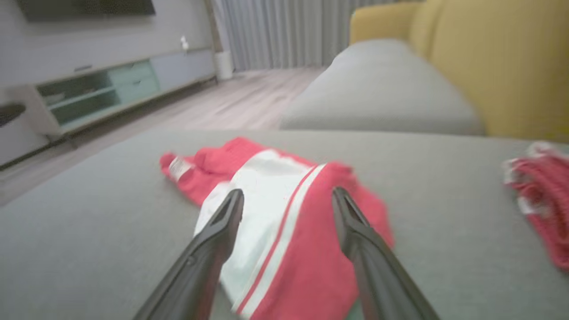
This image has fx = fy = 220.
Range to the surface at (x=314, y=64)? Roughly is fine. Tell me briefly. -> Maybe 355 cm.
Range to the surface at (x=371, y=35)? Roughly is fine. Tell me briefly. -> Maybe 238 cm.
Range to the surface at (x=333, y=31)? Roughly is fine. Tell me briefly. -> Maybe 322 cm.
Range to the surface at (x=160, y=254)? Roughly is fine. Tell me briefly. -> Maybe 23 cm.
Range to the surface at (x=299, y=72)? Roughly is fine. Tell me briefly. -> Maybe 320 cm.
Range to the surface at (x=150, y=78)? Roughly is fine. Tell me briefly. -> Maybe 214 cm.
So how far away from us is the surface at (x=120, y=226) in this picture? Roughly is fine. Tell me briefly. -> Roughly 28 cm.
